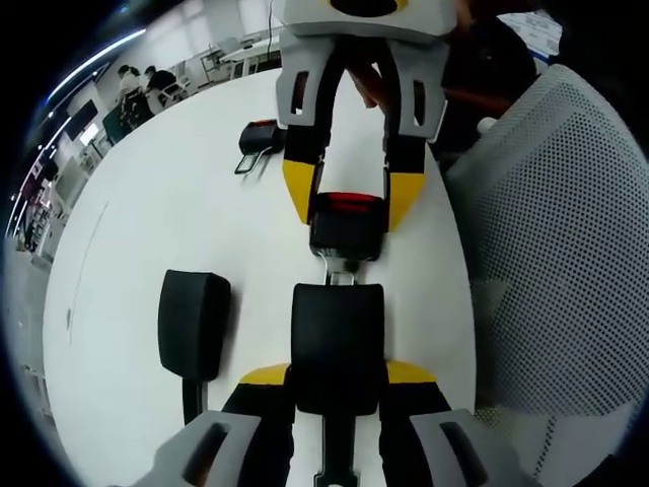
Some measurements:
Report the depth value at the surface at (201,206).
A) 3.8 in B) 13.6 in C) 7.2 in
C
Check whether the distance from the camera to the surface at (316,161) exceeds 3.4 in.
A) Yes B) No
A
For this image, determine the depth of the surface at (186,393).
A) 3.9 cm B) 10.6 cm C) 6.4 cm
B
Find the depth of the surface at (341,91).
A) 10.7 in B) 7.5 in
A
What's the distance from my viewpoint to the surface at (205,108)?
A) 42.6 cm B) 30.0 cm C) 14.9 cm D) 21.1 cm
B
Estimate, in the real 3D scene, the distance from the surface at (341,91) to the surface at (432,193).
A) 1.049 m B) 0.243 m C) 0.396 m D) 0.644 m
B
